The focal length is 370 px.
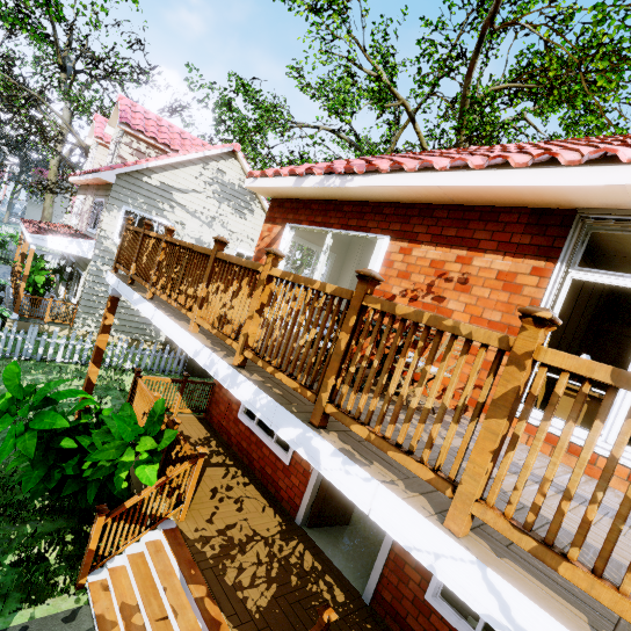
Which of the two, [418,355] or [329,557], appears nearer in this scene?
[418,355]

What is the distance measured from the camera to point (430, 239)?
5.61 m

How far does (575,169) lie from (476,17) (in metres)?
24.7

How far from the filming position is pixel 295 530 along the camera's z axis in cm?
609

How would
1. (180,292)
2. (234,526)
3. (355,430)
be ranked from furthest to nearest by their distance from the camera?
(234,526) → (180,292) → (355,430)

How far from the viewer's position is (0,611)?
415 centimetres

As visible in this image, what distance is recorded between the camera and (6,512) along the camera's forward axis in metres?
5.34

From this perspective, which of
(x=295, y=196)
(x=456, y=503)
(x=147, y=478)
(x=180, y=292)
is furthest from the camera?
(x=295, y=196)

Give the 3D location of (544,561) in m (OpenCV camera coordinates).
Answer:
(0.91, 0.98, 1.45)

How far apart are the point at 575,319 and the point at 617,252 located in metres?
1.18

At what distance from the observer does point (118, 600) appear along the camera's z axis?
443 cm

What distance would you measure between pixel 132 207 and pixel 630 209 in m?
15.1

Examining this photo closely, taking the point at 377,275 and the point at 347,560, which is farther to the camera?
the point at 347,560

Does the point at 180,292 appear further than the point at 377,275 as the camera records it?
Yes

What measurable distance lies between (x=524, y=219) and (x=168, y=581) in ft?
20.9

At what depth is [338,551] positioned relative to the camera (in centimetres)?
593

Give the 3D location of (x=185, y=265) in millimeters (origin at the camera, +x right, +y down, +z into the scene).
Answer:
(-1656, -632, 4694)

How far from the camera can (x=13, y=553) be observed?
4.87m

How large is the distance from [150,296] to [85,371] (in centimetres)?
800

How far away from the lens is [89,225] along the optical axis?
1572 centimetres

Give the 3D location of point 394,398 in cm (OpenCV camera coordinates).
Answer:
(91, 96, 428)

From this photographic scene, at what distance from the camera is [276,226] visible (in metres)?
8.68

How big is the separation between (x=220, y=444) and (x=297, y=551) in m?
3.22
